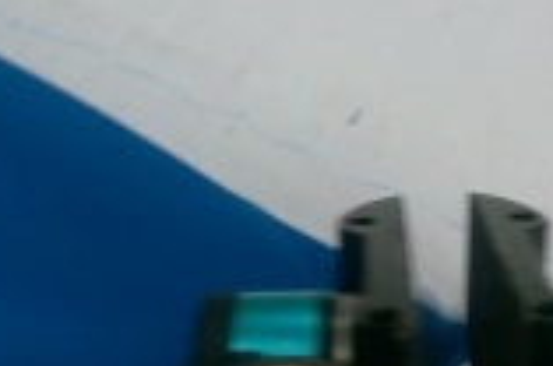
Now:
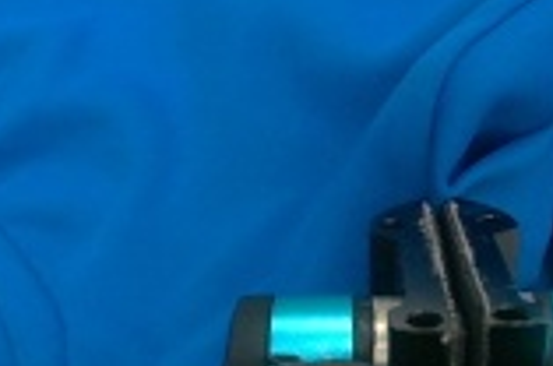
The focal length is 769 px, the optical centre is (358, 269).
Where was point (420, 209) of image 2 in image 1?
moved
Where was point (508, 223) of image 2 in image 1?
on the gripper
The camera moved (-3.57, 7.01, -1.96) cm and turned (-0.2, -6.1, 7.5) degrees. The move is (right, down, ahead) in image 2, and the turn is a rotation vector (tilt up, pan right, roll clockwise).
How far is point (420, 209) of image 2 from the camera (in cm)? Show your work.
In image 1: it moved, so can't triangulate
Depth by eye ≈ 10.8 cm
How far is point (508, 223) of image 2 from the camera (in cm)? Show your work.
In image 1: it moves with the camera, so can't triangulate
Depth by eye ≈ 9.9 cm
